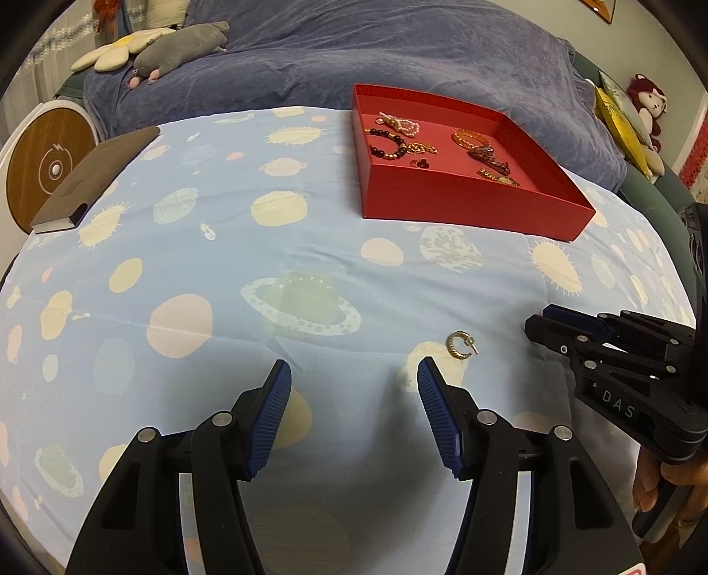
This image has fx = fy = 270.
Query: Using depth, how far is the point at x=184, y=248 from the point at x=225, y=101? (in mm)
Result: It's about 747mm.
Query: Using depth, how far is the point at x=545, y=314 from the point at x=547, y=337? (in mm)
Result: It's about 35mm.
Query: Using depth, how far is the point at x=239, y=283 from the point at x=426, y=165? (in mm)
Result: It's about 210mm.
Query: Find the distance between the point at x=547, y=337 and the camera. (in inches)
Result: It's roughly 5.5in from the lens.
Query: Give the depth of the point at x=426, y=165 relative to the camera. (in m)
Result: The camera is 0.249m from the point at x=426, y=165.
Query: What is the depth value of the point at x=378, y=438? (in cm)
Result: 12.3cm or so.
